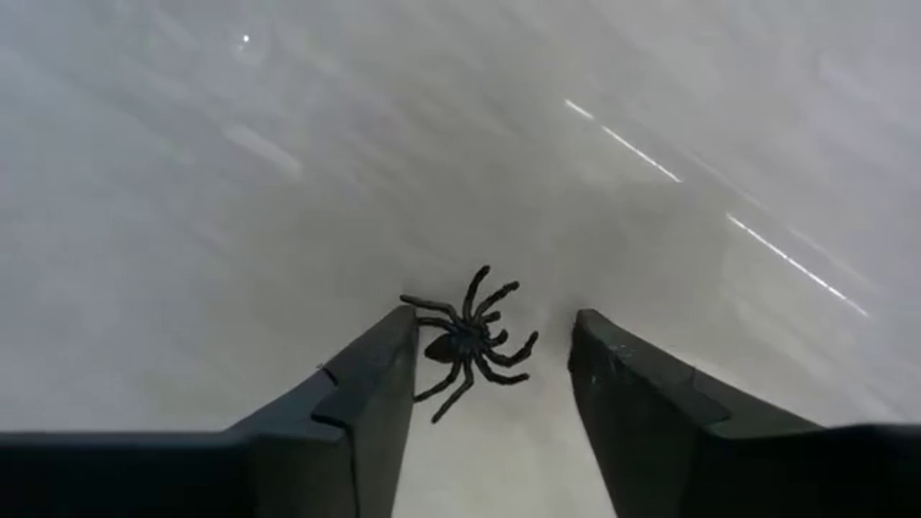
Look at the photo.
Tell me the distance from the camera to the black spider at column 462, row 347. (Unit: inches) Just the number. 4
